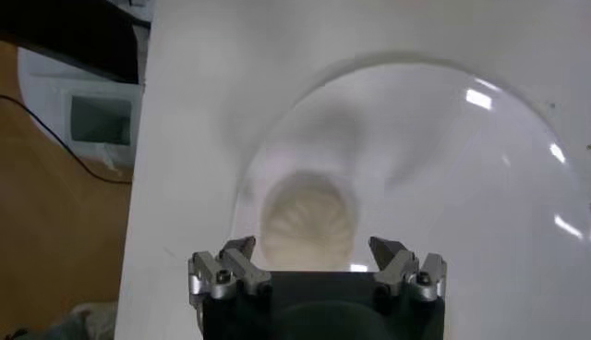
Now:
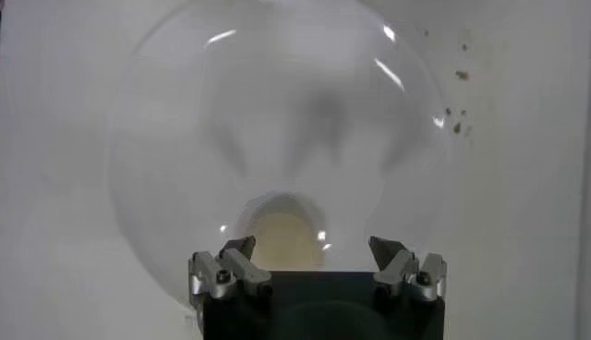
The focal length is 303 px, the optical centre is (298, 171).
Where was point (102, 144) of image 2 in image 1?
[224, 218]
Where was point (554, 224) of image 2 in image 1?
out of view
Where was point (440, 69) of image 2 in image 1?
[570, 143]
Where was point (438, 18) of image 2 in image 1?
[567, 88]
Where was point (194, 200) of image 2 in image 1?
hidden
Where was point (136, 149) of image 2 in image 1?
[257, 225]
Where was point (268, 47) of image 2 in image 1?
[388, 124]
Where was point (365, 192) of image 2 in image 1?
[487, 275]
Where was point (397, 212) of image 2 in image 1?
[524, 299]
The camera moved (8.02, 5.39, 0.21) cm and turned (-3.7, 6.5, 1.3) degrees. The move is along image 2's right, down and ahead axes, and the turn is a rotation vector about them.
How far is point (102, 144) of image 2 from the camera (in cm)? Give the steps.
Match in image 1: (224, 218)
Lens distortion: small
With the camera's turn undone = (224, 218) rotated by (3.7, -6.5, -1.3) degrees = (188, 202)
Disparity in x = 188 − 102 = 86 px
Pixels from centre = 188 − 298 = -110 px
Depth = (focal length × move right − pixels from centre × move ahead) ÷ disparity = (303 × 8.02 − (-110) × 0.21) ÷ 86 = (2430.06 − (-23.1)) ÷ 86 = 2453.16 ÷ 86 = 28.5 cm
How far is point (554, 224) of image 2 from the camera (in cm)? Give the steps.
Match in image 1: out of view, so can't triangulate
Estimated depth ≈ 33.1 cm
